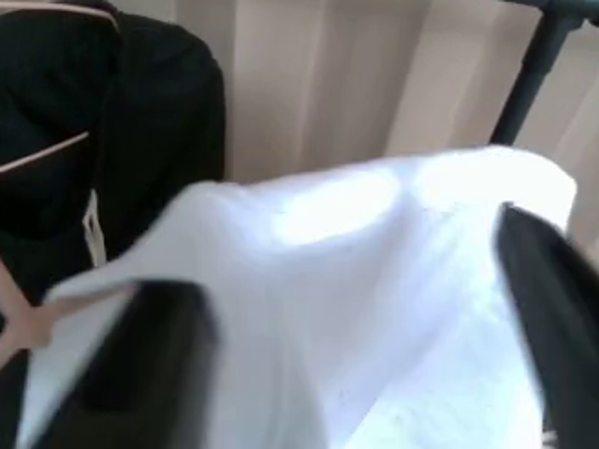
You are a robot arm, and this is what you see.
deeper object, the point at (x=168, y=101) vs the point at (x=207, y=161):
point at (x=207, y=161)
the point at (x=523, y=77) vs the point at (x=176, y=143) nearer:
point at (x=523, y=77)
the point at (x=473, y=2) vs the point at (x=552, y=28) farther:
point at (x=473, y=2)
